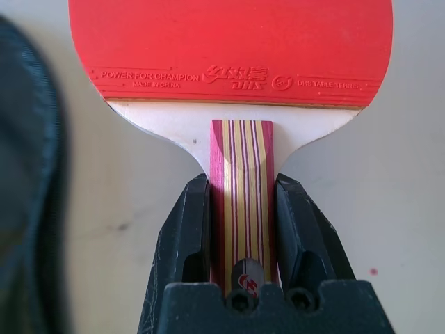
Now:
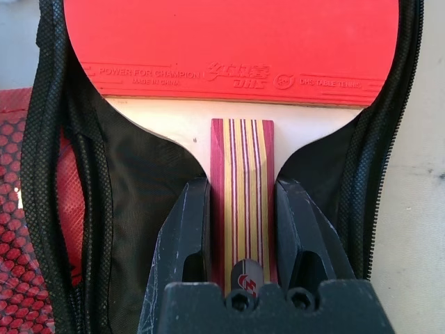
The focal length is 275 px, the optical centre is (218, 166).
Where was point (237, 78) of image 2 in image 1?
moved
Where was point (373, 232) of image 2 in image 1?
[68, 301]
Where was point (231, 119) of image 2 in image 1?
moved
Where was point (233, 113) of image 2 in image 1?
moved
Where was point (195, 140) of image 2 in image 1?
moved
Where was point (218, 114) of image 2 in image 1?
moved
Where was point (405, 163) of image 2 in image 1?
[97, 231]
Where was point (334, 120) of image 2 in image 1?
moved
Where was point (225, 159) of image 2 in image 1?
moved
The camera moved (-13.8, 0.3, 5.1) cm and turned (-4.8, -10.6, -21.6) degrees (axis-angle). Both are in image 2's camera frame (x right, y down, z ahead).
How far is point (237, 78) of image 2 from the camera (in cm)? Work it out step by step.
In image 1: it moved, so can't triangulate
Estimated depth ≈ 10.9 cm
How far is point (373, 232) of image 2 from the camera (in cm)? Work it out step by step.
In image 1: (68, 301)
Lens distortion: small
Without the rotation = (68, 301) rotated by (4.8, 10.6, 21.6) degrees = (101, 216)
Parallax in x = 101 − 373 = -272 px
Pixels from centre = 101 − 218 = -117 px
Depth = (focal length × move right − pixels from centre × move ahead) / parallax = (275 × (-13.8) − (-117) × 5.1) / (-272) = (-3795 − (-596.7)) / (-272) = -3198.3 / (-272) = 11.8 cm
